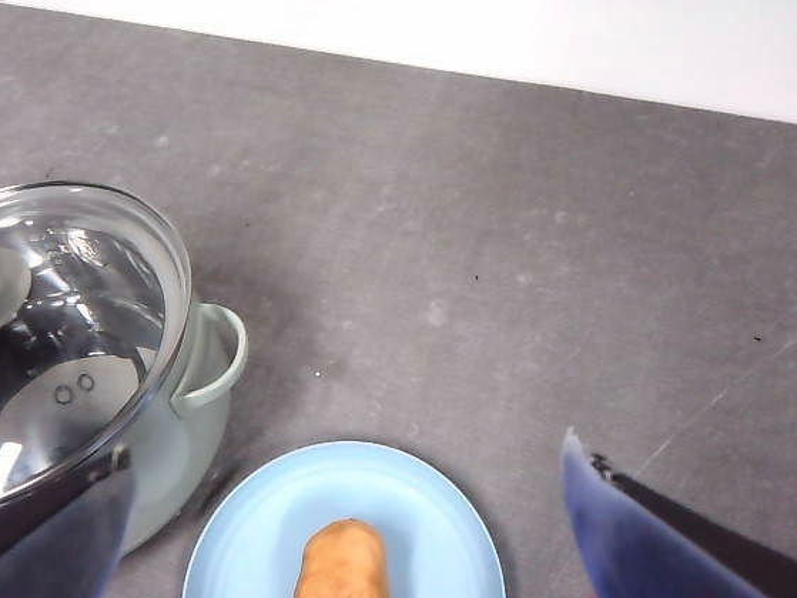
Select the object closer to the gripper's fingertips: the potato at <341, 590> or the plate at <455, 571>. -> potato
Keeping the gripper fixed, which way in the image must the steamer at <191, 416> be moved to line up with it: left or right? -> right
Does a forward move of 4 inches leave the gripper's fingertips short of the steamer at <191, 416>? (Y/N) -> Y
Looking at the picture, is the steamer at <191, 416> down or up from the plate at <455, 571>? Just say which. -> up
